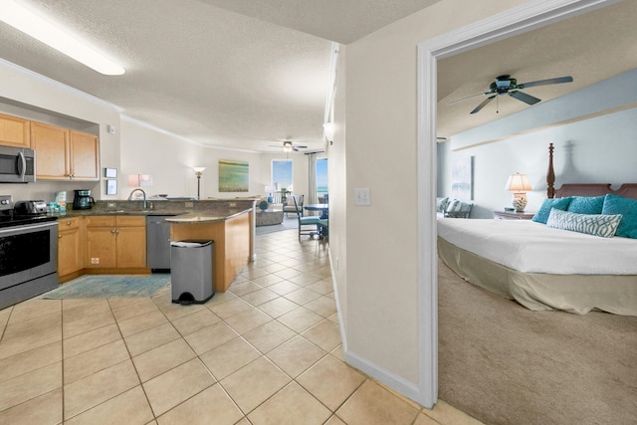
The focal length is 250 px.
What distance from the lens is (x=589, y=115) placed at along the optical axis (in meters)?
3.52

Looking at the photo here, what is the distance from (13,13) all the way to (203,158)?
610cm

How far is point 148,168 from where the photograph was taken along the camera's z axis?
18.6ft

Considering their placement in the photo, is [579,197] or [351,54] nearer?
[351,54]

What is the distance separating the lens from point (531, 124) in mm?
4258

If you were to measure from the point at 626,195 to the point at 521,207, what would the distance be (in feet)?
4.44

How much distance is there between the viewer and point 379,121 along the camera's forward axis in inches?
61.7

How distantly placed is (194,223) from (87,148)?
8.81ft

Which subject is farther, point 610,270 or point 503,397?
point 610,270

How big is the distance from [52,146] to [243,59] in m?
2.85

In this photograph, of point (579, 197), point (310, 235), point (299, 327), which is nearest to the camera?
point (299, 327)

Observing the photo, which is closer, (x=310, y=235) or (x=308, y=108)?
(x=308, y=108)

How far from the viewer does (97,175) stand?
13.1ft

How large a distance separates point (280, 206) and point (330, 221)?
5.76m

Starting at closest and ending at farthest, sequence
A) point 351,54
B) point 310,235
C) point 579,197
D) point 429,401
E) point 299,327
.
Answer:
point 429,401 → point 351,54 → point 299,327 → point 579,197 → point 310,235

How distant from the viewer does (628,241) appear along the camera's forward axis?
8.01ft

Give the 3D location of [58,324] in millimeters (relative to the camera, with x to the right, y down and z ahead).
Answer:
(-2346, 1014, 2283)

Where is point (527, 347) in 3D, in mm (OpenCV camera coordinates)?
(1591, 1033, 1933)

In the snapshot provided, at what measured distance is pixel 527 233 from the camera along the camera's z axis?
2908 mm

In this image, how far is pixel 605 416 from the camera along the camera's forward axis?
134 centimetres

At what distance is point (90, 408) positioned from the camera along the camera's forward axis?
4.63 feet

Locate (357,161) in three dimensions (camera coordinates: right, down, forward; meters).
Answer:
(0.26, -0.34, 1.68)

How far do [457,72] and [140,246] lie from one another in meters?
4.65
